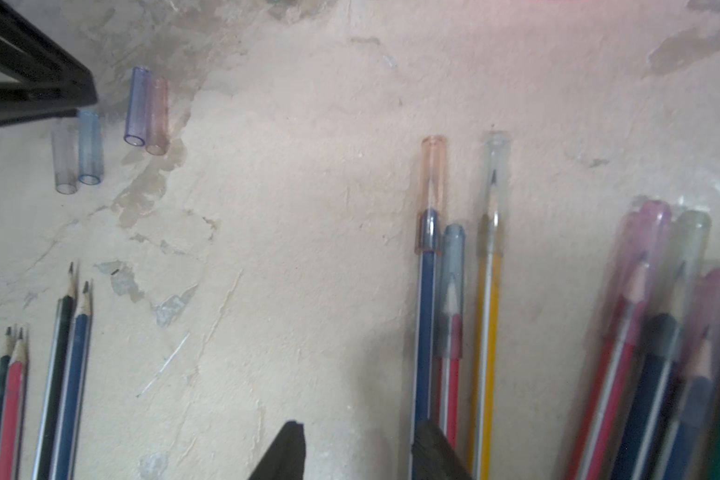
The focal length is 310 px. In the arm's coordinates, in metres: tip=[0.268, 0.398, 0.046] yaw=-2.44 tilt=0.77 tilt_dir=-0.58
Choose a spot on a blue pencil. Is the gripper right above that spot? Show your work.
Blue pencil: at (71, 397)
Where the gripper would land: (382, 424)
Offset right in the image: about -0.166 m
Offset up in the image: about 0.004 m
Image right, in the arm's axes = (cos(yaw), sin(yaw)) = (cos(-2.44), sin(-2.44)) = (-0.764, -0.645)
Image up, in the arm's axes = (-sin(yaw), cos(yaw)) = (0.645, -0.764)
Move = offset right * image right + offset up * image up = -0.166 * (-0.764, -0.645) + 0.004 * (0.645, -0.764) = (0.129, 0.104) m
Target = tip + move = (0.268, 0.398) + (0.129, 0.104) = (0.397, 0.502) m
Distance to move = sqrt(0.129^2 + 0.104^2) = 0.166 m
Lined up (within 0.02 m)? 0.166 >= 0.02, so no
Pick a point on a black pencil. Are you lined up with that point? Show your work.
Black pencil: at (68, 301)
Where the gripper would land: (382, 424)
Offset right in the image: about -0.179 m
Offset up in the image: about 0.050 m
Image right, in the arm's axes = (cos(yaw), sin(yaw)) = (cos(-2.44), sin(-2.44)) = (-0.764, -0.645)
Image up, in the arm's axes = (-sin(yaw), cos(yaw)) = (0.645, -0.764)
Move = offset right * image right + offset up * image up = -0.179 * (-0.764, -0.645) + 0.050 * (0.645, -0.764) = (0.169, 0.077) m
Target = tip + move = (0.268, 0.398) + (0.169, 0.077) = (0.437, 0.475) m
Distance to move = sqrt(0.169^2 + 0.077^2) = 0.186 m
Lined up (within 0.02 m)? 0.186 >= 0.02, so no
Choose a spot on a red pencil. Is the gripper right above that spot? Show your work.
Red pencil: at (12, 412)
Where the gripper would land: (382, 424)
Offset right in the image: about -0.206 m
Offset up in the image: about -0.005 m, ignoring height (the point only appears above the landing spot because of the viewpoint)
Image right, in the arm's axes = (cos(yaw), sin(yaw)) = (cos(-2.44), sin(-2.44)) = (-0.764, -0.645)
Image up, in the arm's axes = (-sin(yaw), cos(yaw)) = (0.645, -0.764)
Move = offset right * image right + offset up * image up = -0.206 * (-0.764, -0.645) + (-0.005) * (0.645, -0.764) = (0.154, 0.137) m
Target = tip + move = (0.268, 0.398) + (0.154, 0.137) = (0.422, 0.535) m
Distance to move = sqrt(0.154^2 + 0.137^2) = 0.206 m
Lined up (within 0.02 m)? 0.206 >= 0.02, so no
